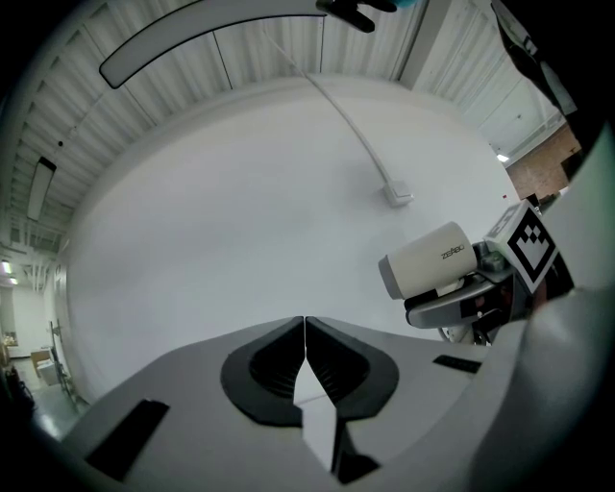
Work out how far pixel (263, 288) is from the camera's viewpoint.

about 39.2 cm

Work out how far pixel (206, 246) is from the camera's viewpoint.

about 41.9 cm

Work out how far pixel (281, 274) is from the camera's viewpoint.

about 39.9 cm

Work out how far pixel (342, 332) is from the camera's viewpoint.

about 7.7 cm

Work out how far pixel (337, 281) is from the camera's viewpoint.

about 39.2 cm

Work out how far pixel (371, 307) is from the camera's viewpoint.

about 37.6 cm

